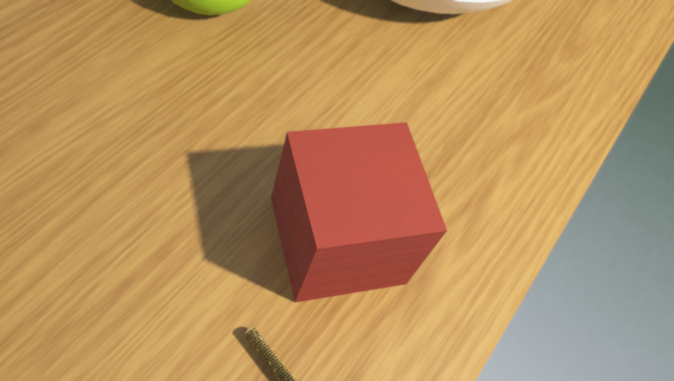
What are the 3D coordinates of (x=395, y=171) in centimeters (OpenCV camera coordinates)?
(2.4, -0.8, 25.8)

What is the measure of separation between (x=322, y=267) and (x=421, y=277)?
65mm

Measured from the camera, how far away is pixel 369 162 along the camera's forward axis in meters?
0.257

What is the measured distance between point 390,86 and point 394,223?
0.131 m

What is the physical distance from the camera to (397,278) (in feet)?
0.923

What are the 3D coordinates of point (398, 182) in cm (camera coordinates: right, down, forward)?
(2.5, -0.3, 25.5)

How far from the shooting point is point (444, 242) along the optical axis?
1.010 ft

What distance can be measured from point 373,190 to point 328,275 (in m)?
0.040

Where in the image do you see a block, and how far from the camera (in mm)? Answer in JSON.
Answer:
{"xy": [353, 209], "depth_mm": 244}

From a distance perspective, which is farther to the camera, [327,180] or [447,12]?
[447,12]

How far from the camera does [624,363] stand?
1.029 metres

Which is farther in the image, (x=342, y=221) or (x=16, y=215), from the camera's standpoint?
(x=16, y=215)

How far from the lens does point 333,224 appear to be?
0.783 ft

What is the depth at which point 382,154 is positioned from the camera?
261mm

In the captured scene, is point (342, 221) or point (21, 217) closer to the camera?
point (342, 221)

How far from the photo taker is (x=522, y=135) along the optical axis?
356mm

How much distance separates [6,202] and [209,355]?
110 millimetres

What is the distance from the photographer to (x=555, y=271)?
1095 millimetres
